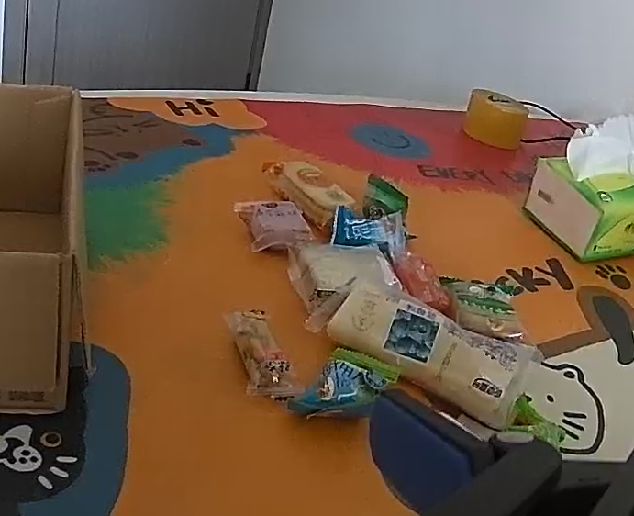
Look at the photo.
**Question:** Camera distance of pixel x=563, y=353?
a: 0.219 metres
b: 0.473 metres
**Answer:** b

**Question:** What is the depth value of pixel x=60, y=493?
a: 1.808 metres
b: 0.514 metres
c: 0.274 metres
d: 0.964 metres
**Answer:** c

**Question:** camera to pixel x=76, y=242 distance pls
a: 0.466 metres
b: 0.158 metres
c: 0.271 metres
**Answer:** c

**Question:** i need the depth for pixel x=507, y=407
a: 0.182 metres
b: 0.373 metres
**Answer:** b

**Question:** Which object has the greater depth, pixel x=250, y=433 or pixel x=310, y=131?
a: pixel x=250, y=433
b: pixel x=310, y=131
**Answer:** b

